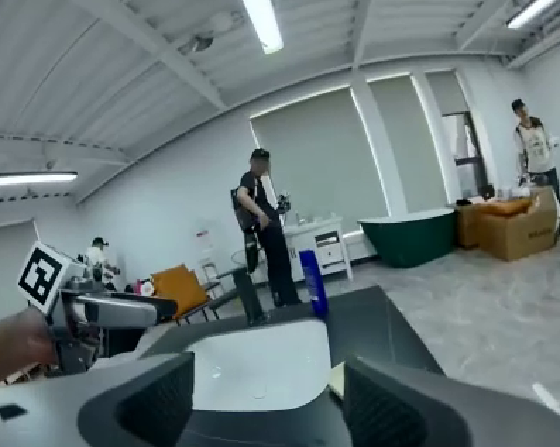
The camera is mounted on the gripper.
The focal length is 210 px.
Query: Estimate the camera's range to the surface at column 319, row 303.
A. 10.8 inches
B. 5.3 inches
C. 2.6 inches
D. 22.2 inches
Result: D.
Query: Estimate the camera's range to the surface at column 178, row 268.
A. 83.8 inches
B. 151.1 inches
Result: A.
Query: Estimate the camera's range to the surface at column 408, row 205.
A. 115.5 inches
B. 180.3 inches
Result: A.
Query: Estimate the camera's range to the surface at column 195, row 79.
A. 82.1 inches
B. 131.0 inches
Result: A.
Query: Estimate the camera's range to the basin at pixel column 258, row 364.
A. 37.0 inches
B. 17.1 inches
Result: B.
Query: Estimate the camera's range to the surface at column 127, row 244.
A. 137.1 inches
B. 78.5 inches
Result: A.
